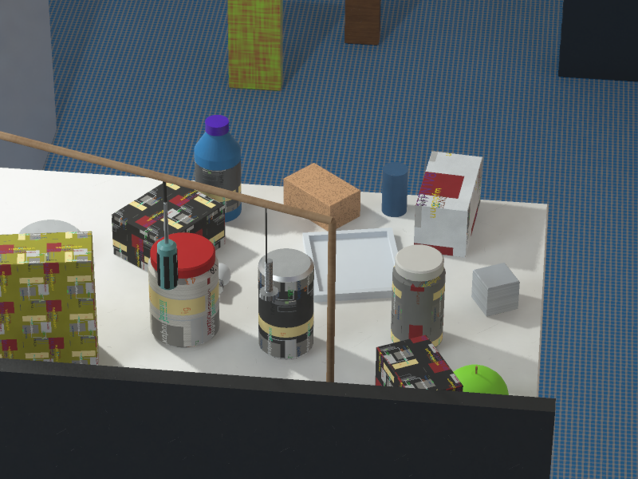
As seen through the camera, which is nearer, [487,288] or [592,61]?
[487,288]

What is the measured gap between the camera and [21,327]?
2.876 m

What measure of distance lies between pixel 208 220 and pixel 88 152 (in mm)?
1584

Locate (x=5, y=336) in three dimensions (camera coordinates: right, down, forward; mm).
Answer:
(-366, 113, 2881)

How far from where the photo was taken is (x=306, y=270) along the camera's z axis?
2895 millimetres

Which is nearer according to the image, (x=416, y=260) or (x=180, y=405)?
(x=180, y=405)

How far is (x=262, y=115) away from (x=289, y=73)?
0.530 ft

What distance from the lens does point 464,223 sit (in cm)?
309.7

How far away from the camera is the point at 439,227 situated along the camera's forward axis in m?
3.109

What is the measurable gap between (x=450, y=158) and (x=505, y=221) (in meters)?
0.109

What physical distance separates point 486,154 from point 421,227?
5.101 ft

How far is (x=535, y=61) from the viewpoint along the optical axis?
4.926m

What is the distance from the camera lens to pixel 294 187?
10.455 feet

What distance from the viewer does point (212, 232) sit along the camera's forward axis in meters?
3.114

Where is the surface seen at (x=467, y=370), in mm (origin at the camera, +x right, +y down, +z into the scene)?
(170, 150, 2825)

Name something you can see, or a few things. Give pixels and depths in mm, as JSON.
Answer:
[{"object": "jar", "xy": [418, 294], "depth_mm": 2908}, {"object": "bottle", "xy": [219, 163], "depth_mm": 3132}]

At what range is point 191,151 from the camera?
465.2 centimetres

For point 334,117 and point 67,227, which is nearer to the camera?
point 67,227
